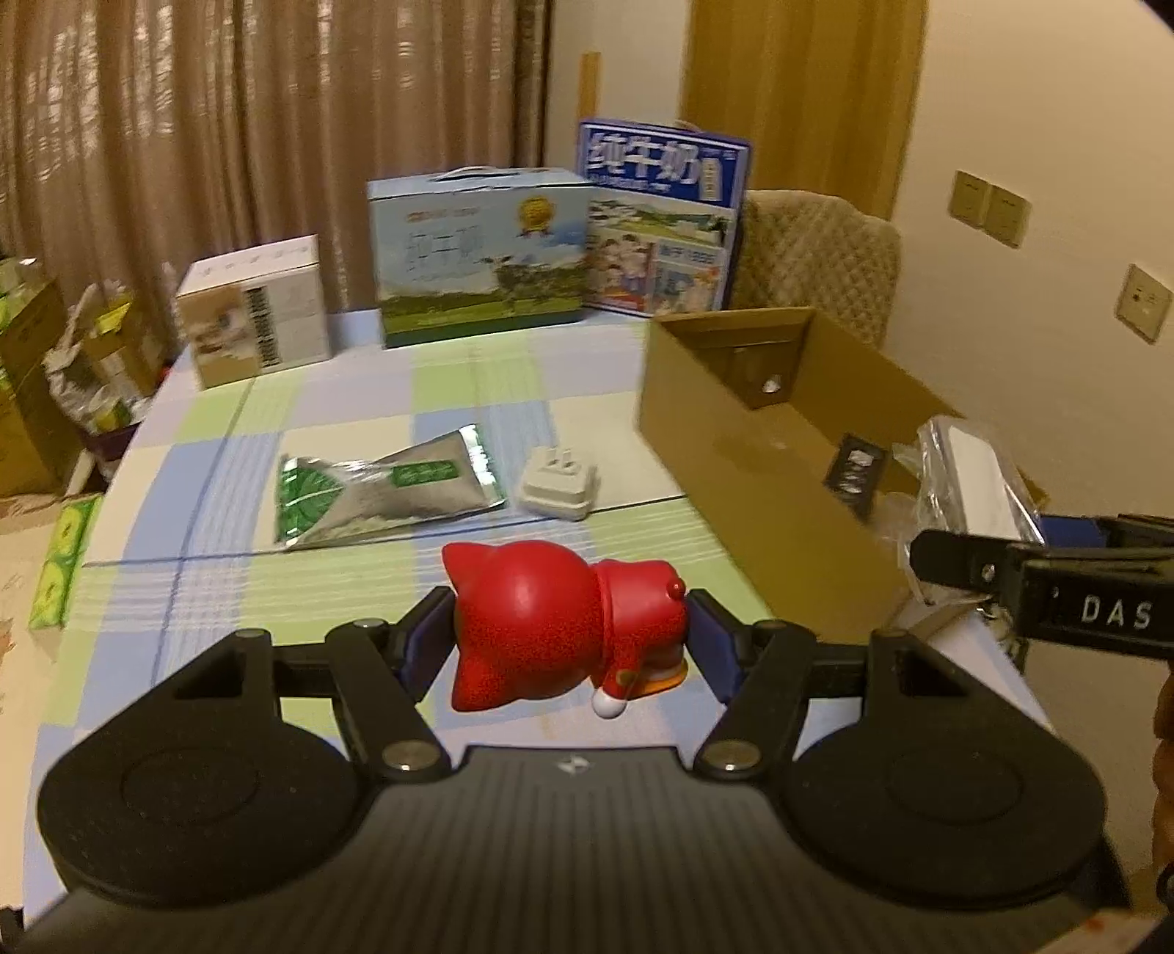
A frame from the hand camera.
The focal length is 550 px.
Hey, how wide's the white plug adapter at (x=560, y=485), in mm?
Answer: around 70 mm
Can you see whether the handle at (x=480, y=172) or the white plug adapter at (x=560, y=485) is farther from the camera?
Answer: the handle
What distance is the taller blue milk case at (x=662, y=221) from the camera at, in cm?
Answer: around 68 cm
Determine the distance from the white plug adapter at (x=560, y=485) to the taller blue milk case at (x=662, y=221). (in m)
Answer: around 0.43 m
